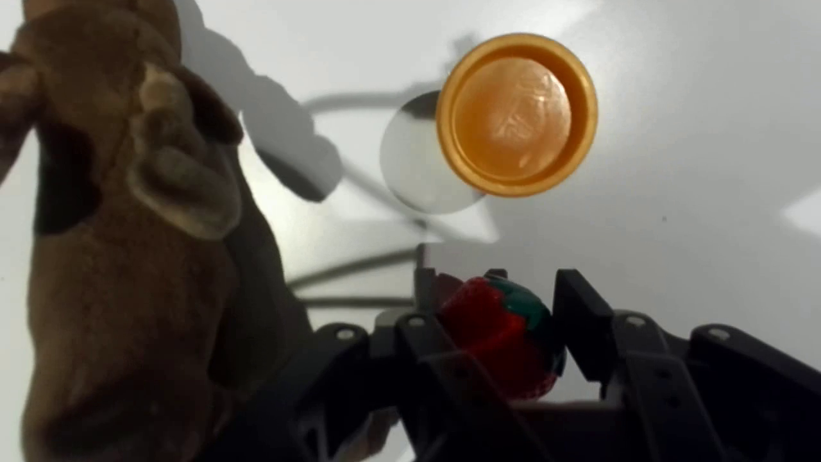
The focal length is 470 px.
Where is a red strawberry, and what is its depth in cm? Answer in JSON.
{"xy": [487, 327], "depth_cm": 14.6}
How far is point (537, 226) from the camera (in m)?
0.210
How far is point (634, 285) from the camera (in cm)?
21.5
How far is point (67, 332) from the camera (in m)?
0.135
